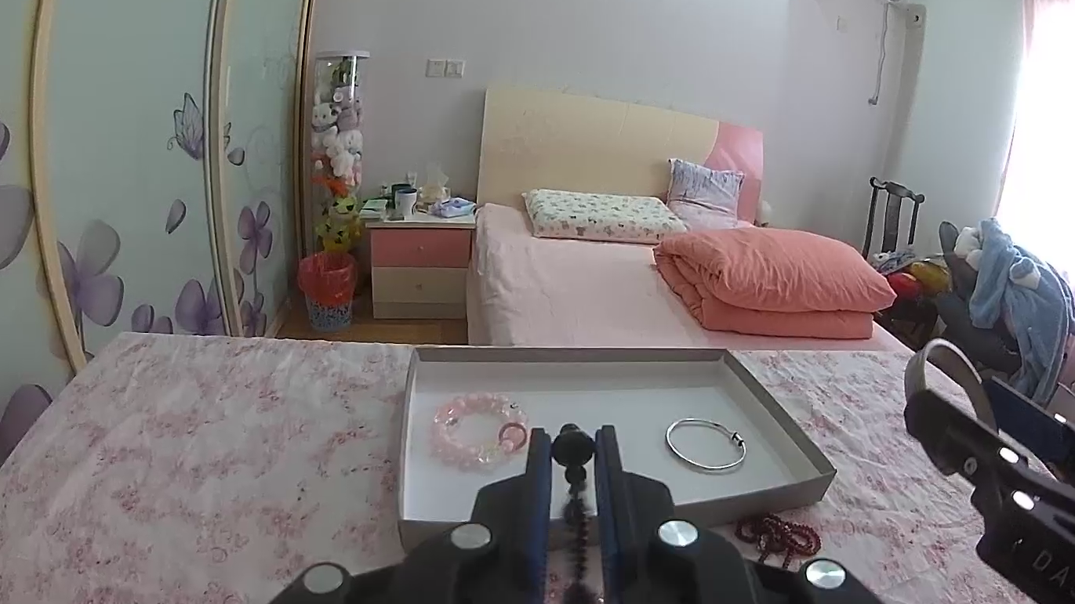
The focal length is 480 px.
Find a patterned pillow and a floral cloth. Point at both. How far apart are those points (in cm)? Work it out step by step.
Patterned pillow: at (559, 215), depth ≈ 189.3 cm
Floral cloth: at (189, 473), depth ≈ 27.0 cm
Offset across the image ≈ 60.3 cm
Depth offset = 189.3 - 27.0 = 162.3 cm
Total distance = sqrt(offset across the image^2 + depth offset^2) = sqrt(60.3^2 + 162.3^2) = 173.1 cm
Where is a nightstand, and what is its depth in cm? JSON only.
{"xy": [419, 258], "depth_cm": 195.9}
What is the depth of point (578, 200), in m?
2.092
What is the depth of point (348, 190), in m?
1.918
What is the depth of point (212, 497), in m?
0.260
